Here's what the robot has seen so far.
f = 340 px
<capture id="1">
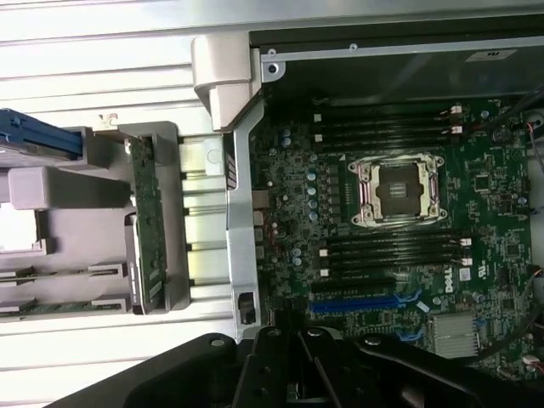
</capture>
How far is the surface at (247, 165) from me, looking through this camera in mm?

About 219 mm.

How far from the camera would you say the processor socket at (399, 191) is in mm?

About 352 mm.

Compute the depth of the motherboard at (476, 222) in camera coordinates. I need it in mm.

About 357 mm.

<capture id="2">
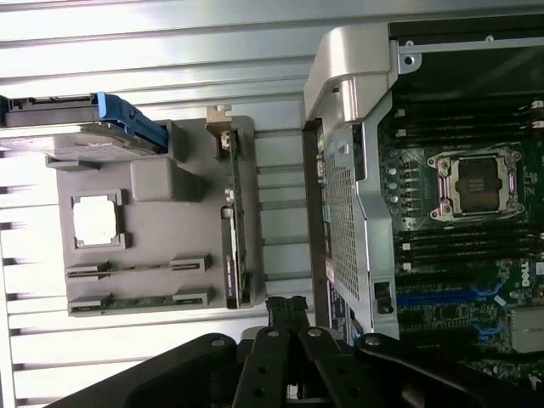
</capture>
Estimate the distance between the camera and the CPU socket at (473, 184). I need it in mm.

About 353 mm.

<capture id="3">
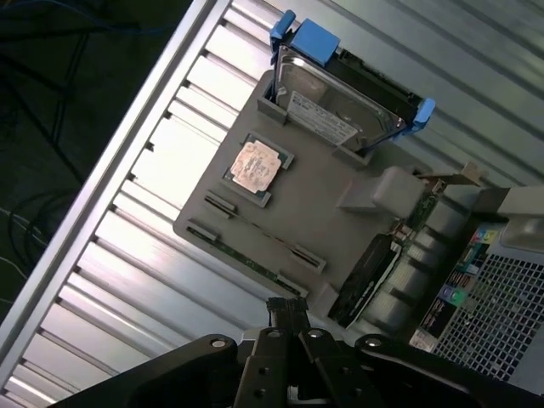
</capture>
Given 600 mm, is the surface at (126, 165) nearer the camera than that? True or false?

True.

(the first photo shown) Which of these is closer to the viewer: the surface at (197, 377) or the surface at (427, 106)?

The surface at (197, 377).

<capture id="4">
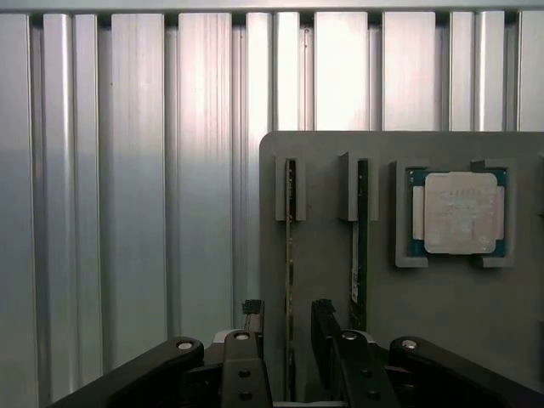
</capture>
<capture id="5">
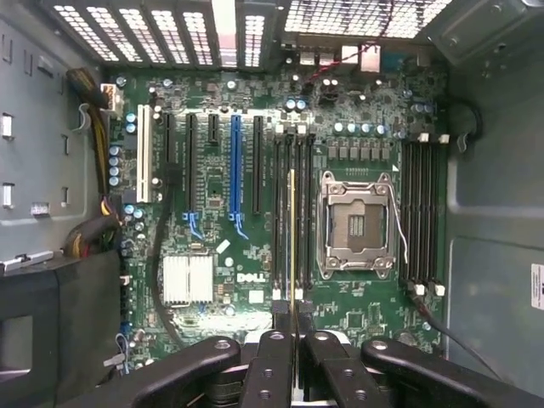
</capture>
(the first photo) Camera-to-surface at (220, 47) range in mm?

About 201 mm.

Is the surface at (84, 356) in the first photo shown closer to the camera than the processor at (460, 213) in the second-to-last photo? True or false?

False.

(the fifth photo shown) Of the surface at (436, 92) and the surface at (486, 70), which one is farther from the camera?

The surface at (436, 92).

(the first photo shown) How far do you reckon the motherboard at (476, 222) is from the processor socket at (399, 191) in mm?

About 91 mm.

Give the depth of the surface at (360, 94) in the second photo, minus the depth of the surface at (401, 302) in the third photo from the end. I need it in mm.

-170 mm.

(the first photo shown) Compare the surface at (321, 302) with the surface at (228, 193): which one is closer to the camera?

The surface at (228, 193).

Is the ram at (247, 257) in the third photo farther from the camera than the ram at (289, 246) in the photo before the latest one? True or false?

True.

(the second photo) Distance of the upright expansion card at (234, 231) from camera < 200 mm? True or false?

False.

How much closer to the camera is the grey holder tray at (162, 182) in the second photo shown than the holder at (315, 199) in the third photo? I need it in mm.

137 mm.

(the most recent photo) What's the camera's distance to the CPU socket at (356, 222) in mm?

About 321 mm.

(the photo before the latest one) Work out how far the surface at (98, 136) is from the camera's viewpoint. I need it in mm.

About 198 mm.

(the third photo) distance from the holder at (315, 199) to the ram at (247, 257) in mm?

About 95 mm.

